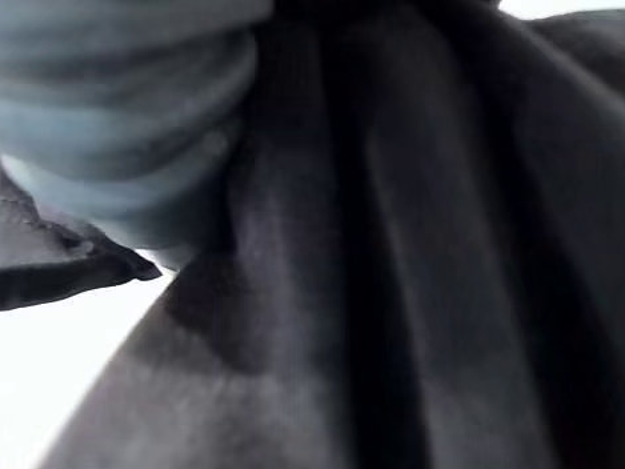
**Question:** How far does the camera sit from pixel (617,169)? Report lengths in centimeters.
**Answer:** 5.3 centimetres.

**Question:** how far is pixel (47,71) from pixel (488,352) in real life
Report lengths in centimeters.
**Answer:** 6.1 centimetres.

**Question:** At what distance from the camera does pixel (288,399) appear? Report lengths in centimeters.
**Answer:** 5.2 centimetres.

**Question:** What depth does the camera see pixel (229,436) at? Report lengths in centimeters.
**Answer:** 5.2 centimetres.

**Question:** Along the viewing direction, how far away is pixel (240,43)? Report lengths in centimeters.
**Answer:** 6.2 centimetres.

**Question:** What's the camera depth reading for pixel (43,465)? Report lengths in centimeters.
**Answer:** 6.1 centimetres.

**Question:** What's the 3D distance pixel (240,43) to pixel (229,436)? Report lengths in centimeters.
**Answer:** 5.4 centimetres.

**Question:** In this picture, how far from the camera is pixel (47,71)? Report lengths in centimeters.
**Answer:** 4.9 centimetres.

